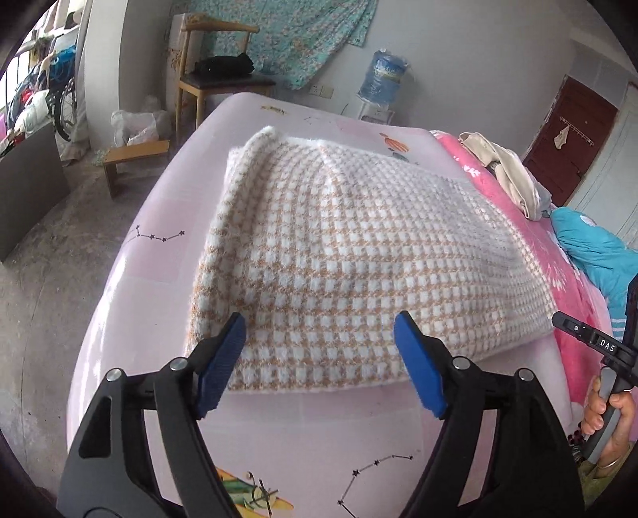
| depth of the spot at pixel (174, 341) | 14.4 cm |
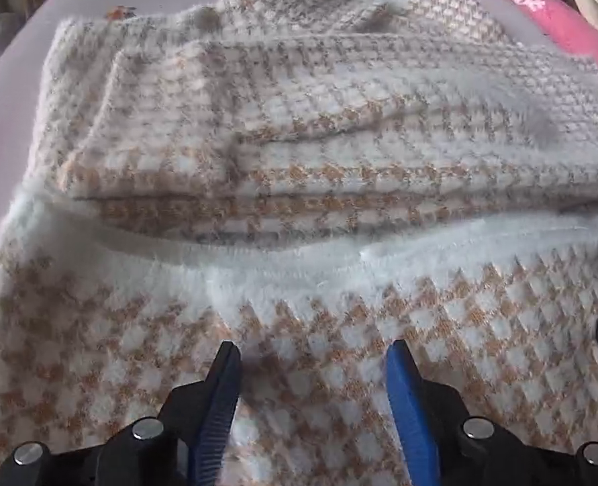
| depth of the spot at pixel (434, 414) | 8.2 cm |
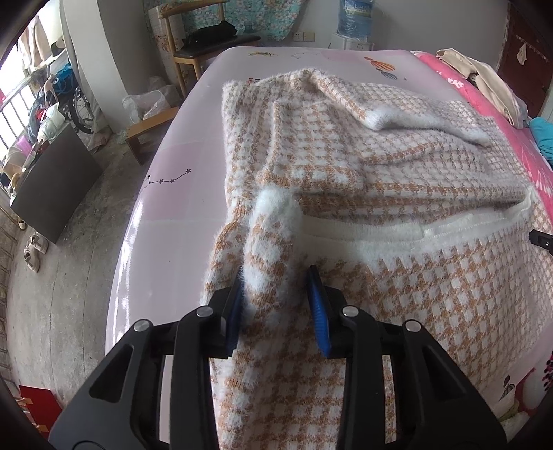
| depth of the spot at pixel (237, 309) | 8.8 cm |
